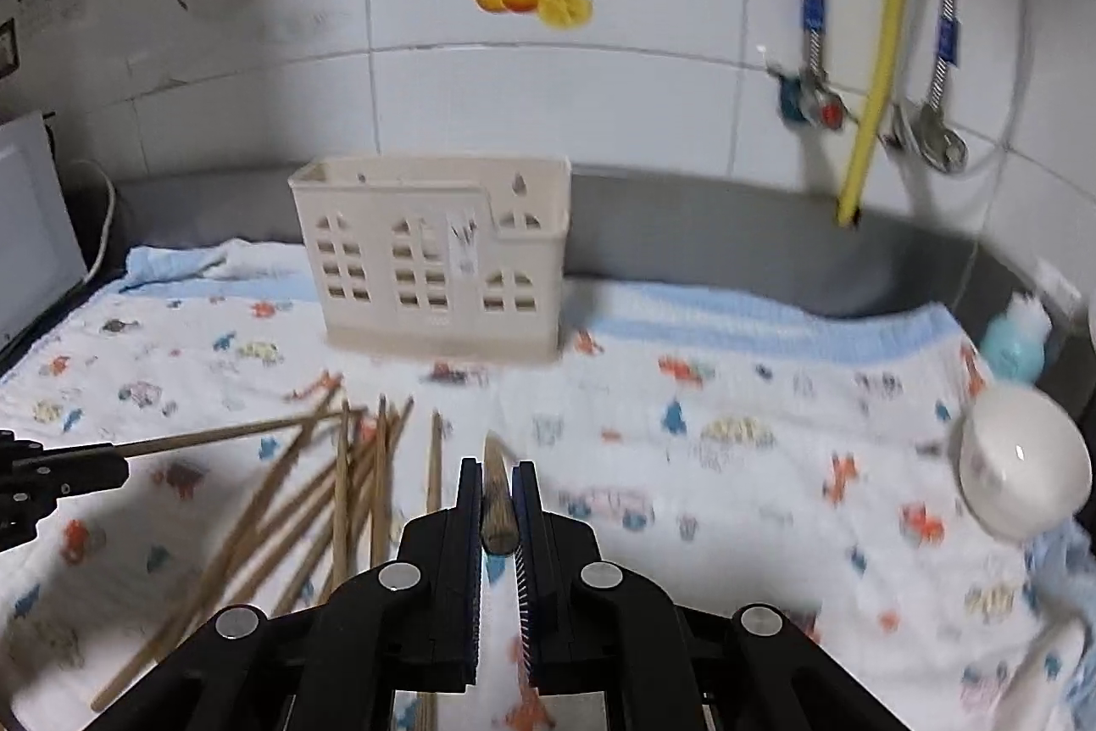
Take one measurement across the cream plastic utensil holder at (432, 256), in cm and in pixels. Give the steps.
Real size ≈ 15.1 cm
Opposite edges: (425, 356), (430, 157)
Size in the image = √((430 − 425)² + (356 − 157)²) = 199 px
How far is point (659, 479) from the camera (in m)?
0.298
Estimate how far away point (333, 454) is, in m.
0.321
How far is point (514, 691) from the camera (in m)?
0.199
